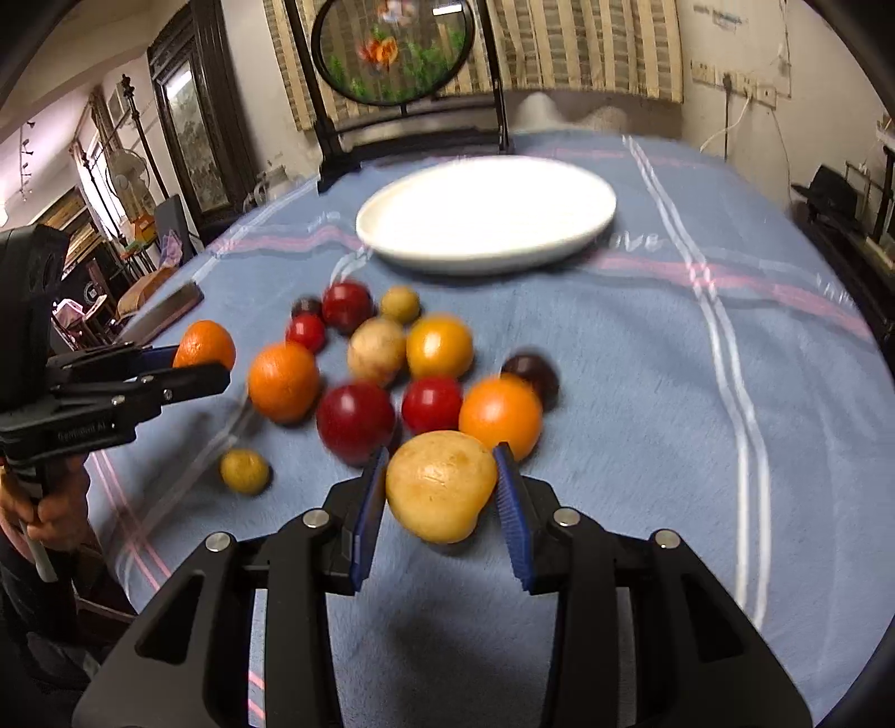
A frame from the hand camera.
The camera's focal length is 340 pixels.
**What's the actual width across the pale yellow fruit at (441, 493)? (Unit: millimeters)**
34

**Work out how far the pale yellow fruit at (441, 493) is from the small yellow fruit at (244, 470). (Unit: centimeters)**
12.2

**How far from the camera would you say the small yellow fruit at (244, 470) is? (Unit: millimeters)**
157

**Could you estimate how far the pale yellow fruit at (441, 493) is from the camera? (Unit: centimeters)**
9.8

